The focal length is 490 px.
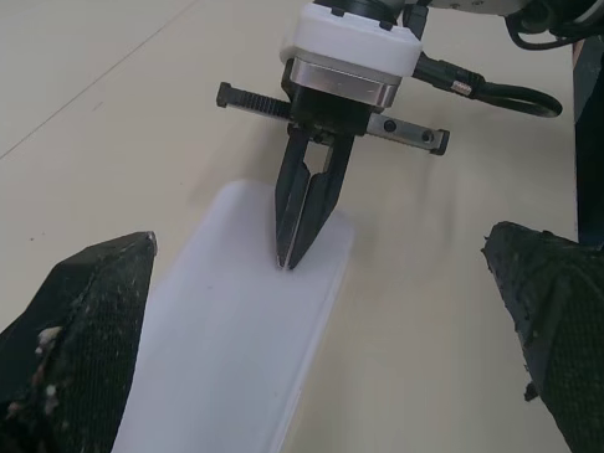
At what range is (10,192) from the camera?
314 millimetres

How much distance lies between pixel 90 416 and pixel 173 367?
18.3cm

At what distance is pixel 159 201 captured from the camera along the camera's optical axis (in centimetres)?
32.0

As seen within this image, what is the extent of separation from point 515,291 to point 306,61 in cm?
15.4

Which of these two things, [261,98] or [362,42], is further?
[261,98]

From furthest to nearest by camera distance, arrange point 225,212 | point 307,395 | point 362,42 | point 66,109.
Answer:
1. point 66,109
2. point 225,212
3. point 307,395
4. point 362,42

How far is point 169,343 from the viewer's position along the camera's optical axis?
25.0 cm

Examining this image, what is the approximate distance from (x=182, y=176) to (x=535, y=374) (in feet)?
0.94

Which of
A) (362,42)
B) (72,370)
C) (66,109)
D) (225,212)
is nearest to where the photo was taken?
(72,370)

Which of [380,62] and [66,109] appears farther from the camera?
[66,109]

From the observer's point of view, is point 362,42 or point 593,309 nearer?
point 593,309

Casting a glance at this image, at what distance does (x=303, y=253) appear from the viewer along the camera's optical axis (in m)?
0.28

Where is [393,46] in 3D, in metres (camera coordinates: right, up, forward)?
(0.039, 0.077, 0.208)

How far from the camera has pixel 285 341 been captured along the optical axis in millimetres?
262

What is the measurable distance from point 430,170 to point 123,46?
305mm

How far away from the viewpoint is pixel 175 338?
25.2 cm

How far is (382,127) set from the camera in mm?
271

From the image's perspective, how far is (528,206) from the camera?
35.3 cm

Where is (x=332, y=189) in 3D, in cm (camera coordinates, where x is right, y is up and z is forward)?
(1.7, 2.1, 27.4)

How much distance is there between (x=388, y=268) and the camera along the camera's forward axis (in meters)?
0.30

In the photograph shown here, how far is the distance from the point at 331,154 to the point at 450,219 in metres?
0.11

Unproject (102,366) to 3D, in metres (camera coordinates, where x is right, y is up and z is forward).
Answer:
(-0.029, -0.021, 0.072)

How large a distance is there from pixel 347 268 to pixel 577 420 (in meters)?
0.23
